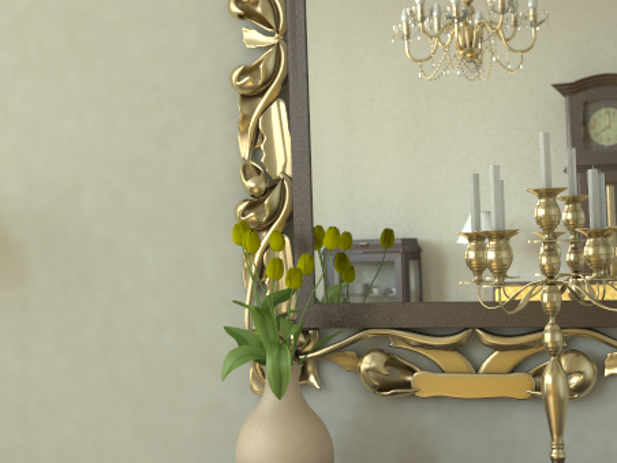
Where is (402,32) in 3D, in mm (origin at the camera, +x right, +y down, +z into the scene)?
(209, -451, 2768)

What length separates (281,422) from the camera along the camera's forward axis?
2538mm

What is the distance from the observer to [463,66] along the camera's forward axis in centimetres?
272

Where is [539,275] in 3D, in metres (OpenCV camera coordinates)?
(0.49, 0.09, 2.67)

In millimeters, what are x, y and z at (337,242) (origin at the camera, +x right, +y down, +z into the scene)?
(60, 23, 2560)

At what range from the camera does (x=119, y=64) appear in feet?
9.99

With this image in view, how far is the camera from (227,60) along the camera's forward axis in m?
2.95

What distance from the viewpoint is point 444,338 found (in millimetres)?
2740

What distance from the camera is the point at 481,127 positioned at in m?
2.71

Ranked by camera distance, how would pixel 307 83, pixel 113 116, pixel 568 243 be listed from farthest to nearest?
pixel 113 116
pixel 307 83
pixel 568 243

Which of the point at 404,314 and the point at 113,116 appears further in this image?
the point at 113,116

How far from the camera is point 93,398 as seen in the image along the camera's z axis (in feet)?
10.0

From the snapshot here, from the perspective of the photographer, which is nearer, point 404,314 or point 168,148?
point 404,314

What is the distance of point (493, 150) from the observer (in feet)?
8.87

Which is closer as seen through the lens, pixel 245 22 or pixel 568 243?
pixel 568 243

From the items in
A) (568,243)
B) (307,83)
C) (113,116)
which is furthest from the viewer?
(113,116)

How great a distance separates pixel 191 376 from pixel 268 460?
0.52 metres

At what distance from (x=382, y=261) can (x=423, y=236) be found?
109 millimetres

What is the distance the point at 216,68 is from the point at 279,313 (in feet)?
2.03

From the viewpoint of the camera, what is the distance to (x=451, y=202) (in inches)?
108

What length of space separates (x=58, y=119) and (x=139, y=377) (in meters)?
0.70

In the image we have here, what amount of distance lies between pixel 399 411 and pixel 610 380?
468 mm

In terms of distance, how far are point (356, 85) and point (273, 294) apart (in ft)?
1.76
